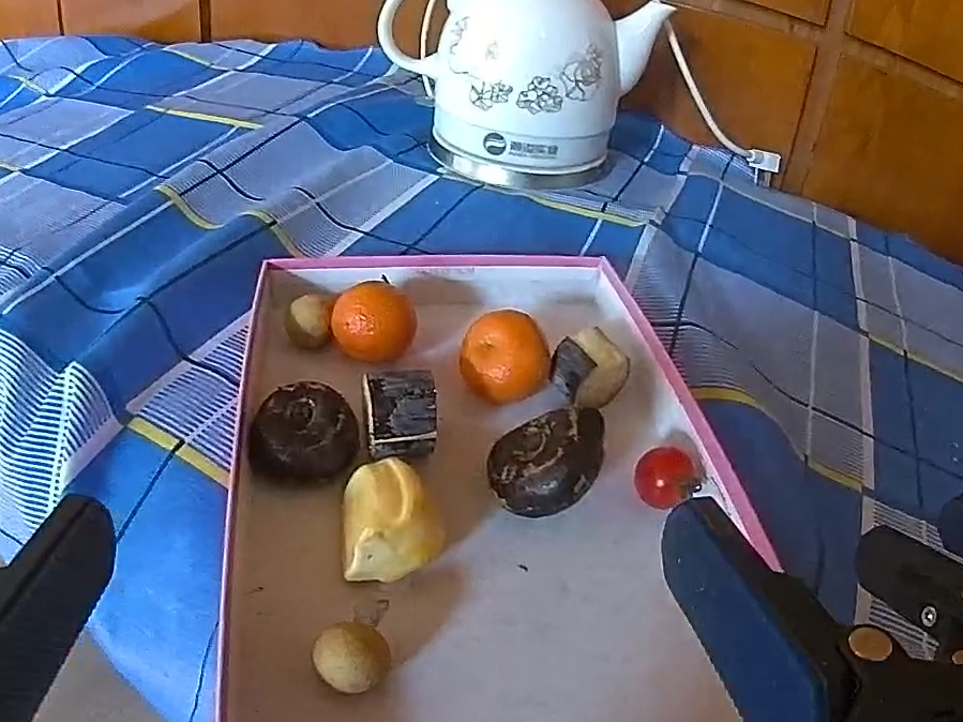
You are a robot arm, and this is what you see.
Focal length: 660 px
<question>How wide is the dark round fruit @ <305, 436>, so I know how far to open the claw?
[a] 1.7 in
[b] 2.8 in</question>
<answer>[a]</answer>
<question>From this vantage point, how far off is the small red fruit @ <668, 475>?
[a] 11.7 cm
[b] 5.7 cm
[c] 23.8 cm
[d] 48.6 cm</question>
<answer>[c]</answer>
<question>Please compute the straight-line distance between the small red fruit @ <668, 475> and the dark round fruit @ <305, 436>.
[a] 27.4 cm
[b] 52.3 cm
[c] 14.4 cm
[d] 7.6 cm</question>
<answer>[c]</answer>
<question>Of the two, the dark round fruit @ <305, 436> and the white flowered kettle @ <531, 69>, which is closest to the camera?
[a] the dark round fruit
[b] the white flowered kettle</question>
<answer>[a]</answer>
